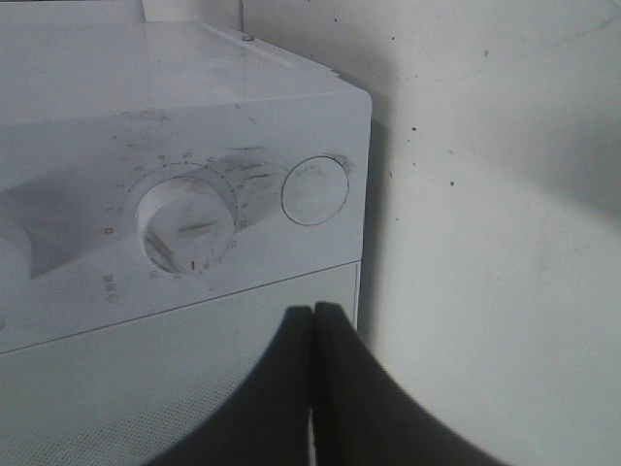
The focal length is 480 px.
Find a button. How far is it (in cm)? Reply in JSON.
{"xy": [315, 190], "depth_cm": 23.1}
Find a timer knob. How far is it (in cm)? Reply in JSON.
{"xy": [185, 221], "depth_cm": 19.2}
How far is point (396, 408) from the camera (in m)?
0.07
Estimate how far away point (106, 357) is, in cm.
21.9
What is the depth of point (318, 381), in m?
0.10
